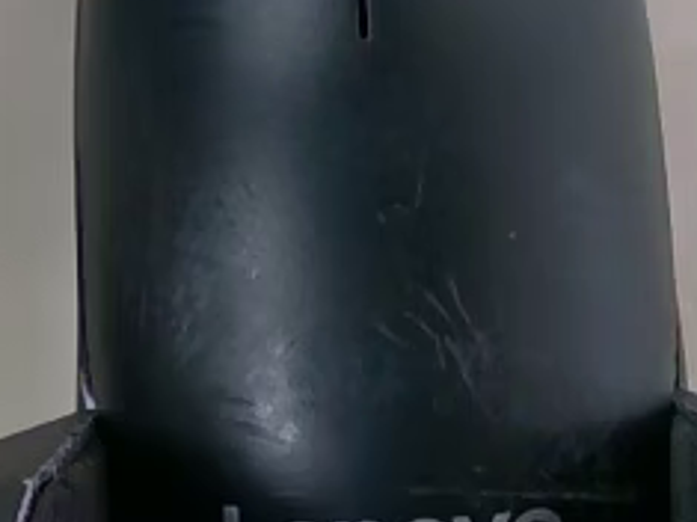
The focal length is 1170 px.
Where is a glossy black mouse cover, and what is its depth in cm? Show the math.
Location: (375, 203)
Edge pixels: (81, 290), (668, 268)
Span in pixels = √((668 - 81)² + (290 - 268)²) = 587 px
Real span ≈ 5.1 cm
Depth = focal length × real span / span in pixels = 1170 × 5.1 / 587 = 10.2 cm
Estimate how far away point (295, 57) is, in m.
0.097
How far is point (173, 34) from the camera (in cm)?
10.3
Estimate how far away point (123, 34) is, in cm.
10.6
